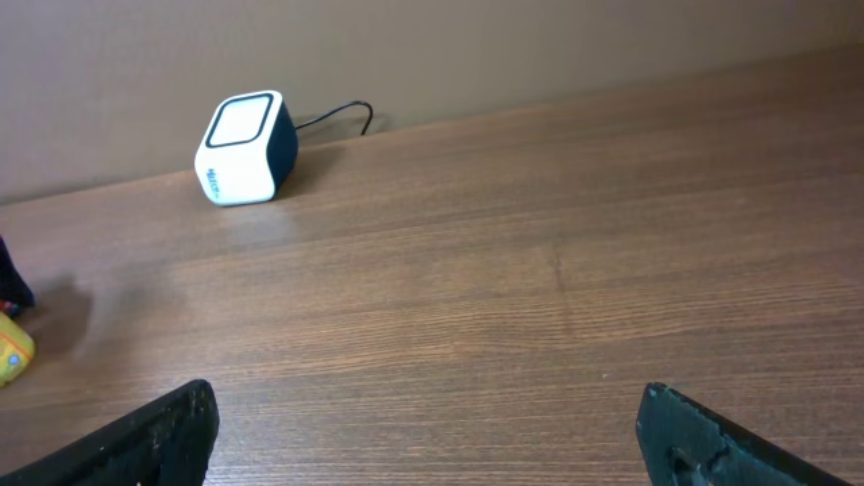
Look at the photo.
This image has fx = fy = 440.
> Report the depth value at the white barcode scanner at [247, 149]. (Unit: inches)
I'd say 18 in.
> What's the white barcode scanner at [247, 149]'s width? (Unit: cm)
Somewhere near 11 cm.
